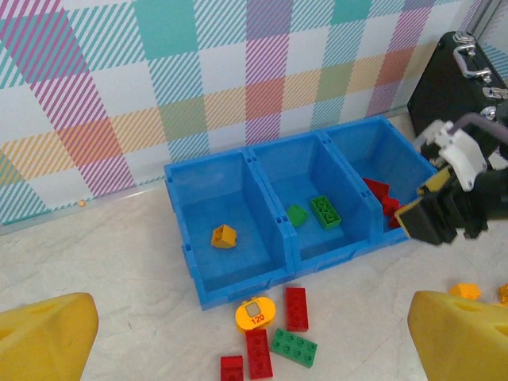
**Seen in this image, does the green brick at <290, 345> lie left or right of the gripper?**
right

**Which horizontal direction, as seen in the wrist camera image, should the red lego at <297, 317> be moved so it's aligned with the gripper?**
left

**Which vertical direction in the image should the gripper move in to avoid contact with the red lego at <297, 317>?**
up

